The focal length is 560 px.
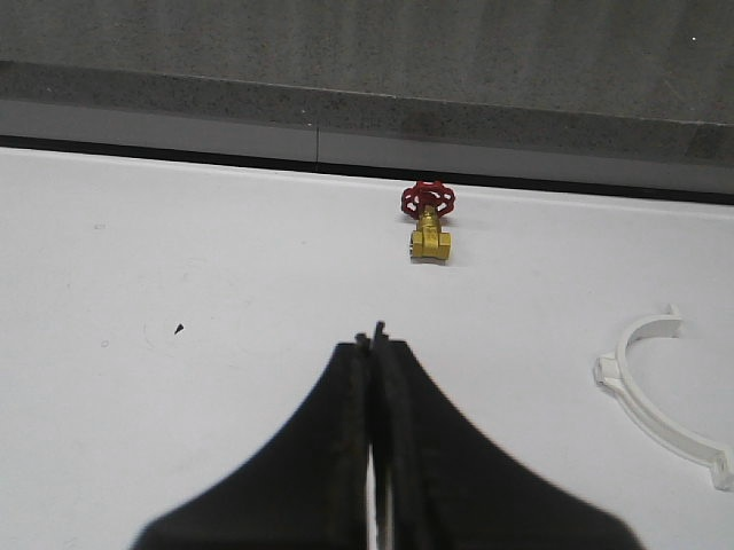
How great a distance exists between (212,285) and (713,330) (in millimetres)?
418

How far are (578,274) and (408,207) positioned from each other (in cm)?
16.8

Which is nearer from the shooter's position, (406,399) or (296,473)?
(296,473)

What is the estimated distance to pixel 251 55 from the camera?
543mm

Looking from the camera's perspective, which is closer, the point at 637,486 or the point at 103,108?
the point at 637,486

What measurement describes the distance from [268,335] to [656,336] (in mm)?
311

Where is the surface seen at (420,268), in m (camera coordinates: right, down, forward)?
(0.047, 0.017, 0.503)

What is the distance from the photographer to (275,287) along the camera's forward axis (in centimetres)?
47.1

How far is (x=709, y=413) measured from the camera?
407 millimetres

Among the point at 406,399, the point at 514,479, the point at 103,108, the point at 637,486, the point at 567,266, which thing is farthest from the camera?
the point at 103,108

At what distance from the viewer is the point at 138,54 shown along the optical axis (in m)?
0.539

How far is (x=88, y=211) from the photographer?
526mm

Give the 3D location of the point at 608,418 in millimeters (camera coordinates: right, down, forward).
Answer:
(168, 119, 397)

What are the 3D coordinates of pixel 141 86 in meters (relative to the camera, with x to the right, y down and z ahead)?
(-0.219, -0.158, 0.549)

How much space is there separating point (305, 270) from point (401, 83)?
21.1 cm

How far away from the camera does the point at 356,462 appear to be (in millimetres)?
78

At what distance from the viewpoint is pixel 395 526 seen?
77mm

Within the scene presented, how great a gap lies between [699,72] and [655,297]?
245 mm

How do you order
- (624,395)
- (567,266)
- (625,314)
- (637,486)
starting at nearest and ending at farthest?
(637,486)
(624,395)
(625,314)
(567,266)

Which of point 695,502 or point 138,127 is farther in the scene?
point 138,127

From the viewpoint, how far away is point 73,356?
401 mm

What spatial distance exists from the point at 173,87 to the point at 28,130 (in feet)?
0.567

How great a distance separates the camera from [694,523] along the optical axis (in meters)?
0.343
